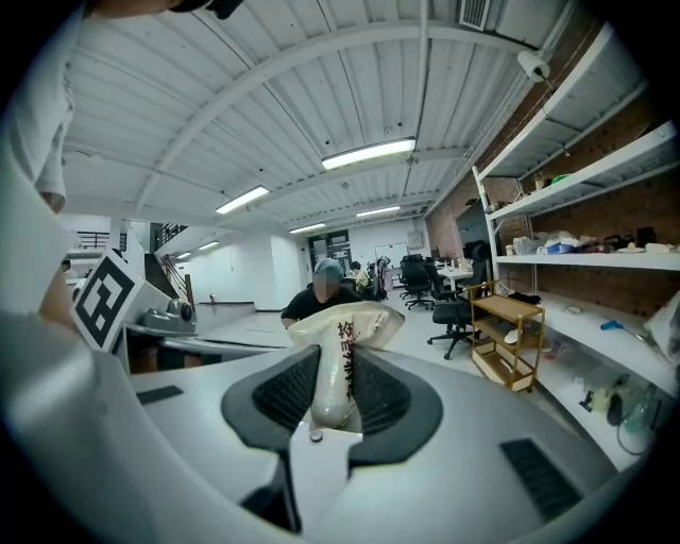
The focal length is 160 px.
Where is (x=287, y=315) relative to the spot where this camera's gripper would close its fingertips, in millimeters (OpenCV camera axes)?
(-380, 301, 1070)

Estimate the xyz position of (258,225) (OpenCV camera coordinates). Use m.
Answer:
(-2.406, -1.321, 4.502)

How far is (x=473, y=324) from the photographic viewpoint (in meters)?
1.208

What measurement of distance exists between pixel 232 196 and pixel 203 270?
3.806 metres

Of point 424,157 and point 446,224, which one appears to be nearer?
point 424,157

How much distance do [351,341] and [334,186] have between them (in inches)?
144.22

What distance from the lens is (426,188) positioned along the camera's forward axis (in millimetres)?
3681

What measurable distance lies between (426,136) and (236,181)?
3191 mm

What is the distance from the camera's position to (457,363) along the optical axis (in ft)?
4.141

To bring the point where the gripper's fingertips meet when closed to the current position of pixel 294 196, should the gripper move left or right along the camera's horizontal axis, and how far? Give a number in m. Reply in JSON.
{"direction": "left", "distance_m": 0.967}

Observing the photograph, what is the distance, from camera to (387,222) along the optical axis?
4709mm

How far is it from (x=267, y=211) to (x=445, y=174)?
4441 mm

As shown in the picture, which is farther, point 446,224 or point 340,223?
point 340,223

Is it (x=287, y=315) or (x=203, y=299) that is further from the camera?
(x=203, y=299)

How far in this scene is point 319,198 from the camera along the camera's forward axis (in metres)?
3.710

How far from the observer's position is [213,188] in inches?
90.46

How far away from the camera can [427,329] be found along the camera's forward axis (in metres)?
2.182

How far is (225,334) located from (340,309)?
4.055 metres

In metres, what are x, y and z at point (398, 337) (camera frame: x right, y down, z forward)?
(0.897, 1.001, 2.157)

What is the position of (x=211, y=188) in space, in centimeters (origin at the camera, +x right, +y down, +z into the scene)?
(-227.6, -145.9, 227.3)

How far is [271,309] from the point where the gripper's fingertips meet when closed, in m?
5.084

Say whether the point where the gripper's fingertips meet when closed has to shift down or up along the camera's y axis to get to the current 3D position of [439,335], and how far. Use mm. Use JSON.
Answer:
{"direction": "down", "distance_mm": 877}

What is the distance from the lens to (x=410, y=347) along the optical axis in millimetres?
1809

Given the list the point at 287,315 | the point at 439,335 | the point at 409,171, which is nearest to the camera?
the point at 287,315

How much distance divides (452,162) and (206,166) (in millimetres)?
4315

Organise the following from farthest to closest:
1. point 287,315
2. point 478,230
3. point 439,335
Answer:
point 439,335
point 478,230
point 287,315

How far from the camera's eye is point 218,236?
4.607 meters
